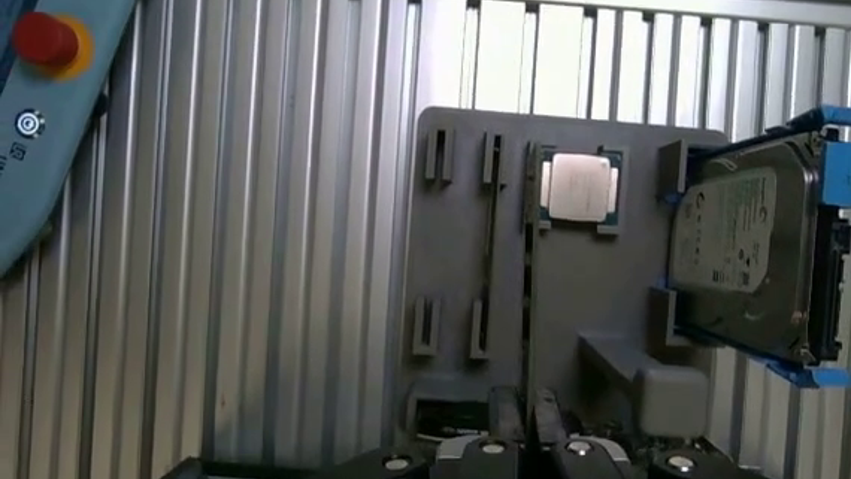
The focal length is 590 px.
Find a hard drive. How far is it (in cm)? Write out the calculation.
Position in the image: (762, 238)
Edges: (746, 350), (782, 129)
Apparent span = sqrt((782 - 746)^2 + (350 - 129)^2) = 224 px
Physical span: about 10.6 cm
Distance = focal length * physical span / apparent span = 590 * 10.6 / 224 = 27.9 cm
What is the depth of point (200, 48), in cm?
38.9
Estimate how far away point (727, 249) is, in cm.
30.9
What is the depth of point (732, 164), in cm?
31.1
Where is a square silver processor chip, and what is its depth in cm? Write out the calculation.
Position in the image: (578, 182)
Edges: (580, 154), (580, 221)
Apparent span = 221 - 154 = 67 px
Physical span: about 4.3 cm
Distance = focal length * physical span / apparent span = 590 * 4.3 / 67 = 37.9 cm
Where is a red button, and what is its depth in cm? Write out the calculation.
Position in the image: (45, 41)
Edges: (40, 64), (51, 16)
Apparent span = sqrt((51 - 40)^2 + (64 - 16)^2) = 49 px
Physical span: about 2.8 cm
Distance = focal length * physical span / apparent span = 590 * 2.8 / 49 = 33.7 cm
